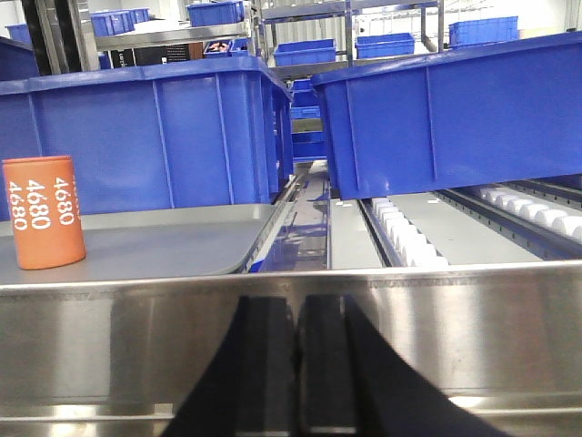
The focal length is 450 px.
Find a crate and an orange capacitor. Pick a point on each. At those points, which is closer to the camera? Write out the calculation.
Crate: at (486, 114), depth ≈ 57.2 cm
Orange capacitor: at (41, 191), depth ≈ 34.0 cm
Compare the depths: 34.0 < 57.2
Closer to the camera: orange capacitor
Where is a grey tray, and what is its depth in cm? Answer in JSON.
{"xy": [185, 238], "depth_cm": 41.2}
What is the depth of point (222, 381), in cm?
8.0
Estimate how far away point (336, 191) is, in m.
0.645
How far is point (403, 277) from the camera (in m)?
0.217
